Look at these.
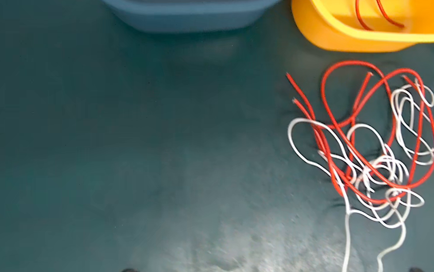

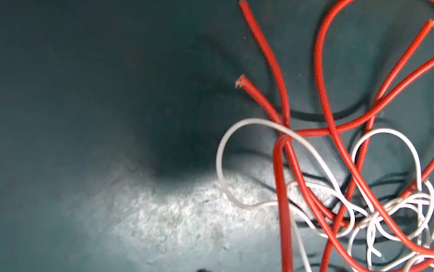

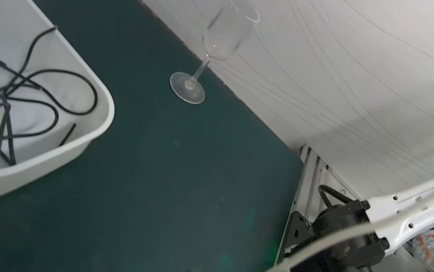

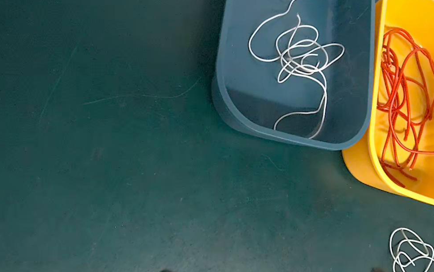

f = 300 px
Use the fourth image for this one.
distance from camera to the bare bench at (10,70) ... 27 centimetres
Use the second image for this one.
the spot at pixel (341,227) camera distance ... 14 centimetres
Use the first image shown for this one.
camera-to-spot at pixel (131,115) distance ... 26 centimetres
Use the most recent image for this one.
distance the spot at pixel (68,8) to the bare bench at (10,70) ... 7 centimetres
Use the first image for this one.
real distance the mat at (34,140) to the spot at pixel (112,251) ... 10 centimetres
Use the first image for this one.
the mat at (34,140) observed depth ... 25 centimetres
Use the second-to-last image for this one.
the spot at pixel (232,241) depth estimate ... 41 centimetres
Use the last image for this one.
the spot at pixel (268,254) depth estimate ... 30 centimetres
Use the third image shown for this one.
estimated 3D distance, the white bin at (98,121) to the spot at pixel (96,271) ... 14 centimetres
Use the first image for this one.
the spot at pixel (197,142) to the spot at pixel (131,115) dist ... 6 centimetres
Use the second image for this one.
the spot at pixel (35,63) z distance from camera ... 12 centimetres
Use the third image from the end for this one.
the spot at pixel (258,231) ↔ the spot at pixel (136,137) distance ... 7 centimetres
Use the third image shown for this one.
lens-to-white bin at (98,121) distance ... 36 centimetres
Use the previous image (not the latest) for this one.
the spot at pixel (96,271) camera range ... 32 centimetres
